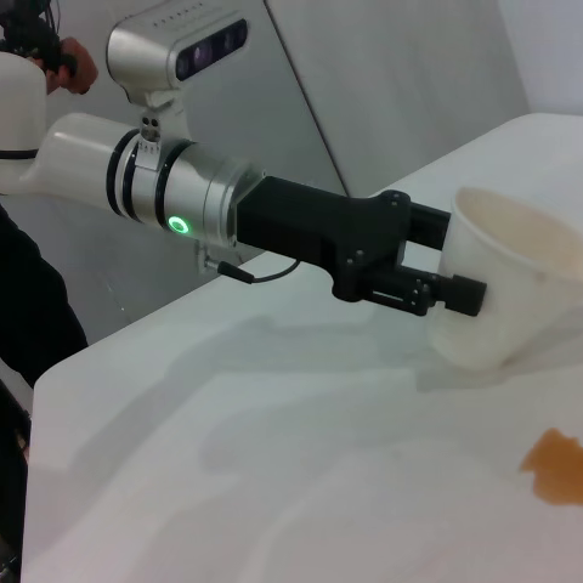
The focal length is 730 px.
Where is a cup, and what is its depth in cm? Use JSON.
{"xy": [487, 249], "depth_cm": 36.4}
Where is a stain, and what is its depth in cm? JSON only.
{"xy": [573, 474], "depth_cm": 33.2}
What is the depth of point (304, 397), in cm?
48.2
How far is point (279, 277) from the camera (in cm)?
68.4
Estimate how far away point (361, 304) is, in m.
0.570
